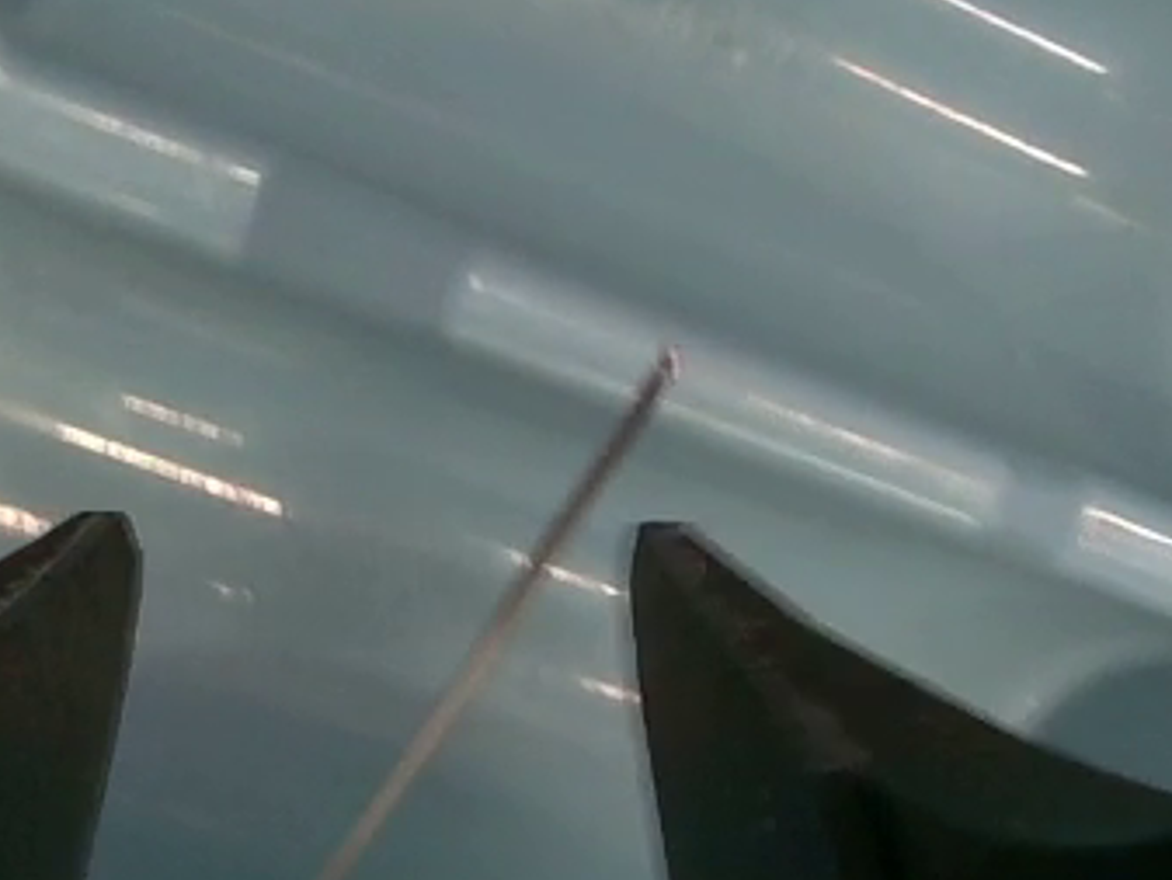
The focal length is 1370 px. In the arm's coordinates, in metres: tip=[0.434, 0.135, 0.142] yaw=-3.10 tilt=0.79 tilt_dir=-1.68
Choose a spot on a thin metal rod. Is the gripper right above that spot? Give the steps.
Thin metal rod: pixel (662, 373)
Where the gripper would land: (311, 422)
Offset right in the image: about 0.047 m
Offset up in the image: about 0.015 m
Image right, in the arm's axes = (cos(yaw), sin(yaw)) = (cos(-3.10), sin(-3.10)) = (-0.999, -0.042)
Image up, in the arm's axes = (-sin(yaw), cos(yaw)) = (0.042, -0.999)
Move = offset right * image right + offset up * image up = 0.047 * (-0.999, -0.042) + 0.015 * (0.042, -0.999) = (-0.046, -0.017) m
New position = tip + move = (0.434, 0.135) + (-0.046, -0.017) = (0.388, 0.118) m
Length of the move = sqrt((-0.046)^2 + (-0.017)^2) = 0.049 m
Lined up (within 0.02 m)? 0.049 >= 0.02, so no
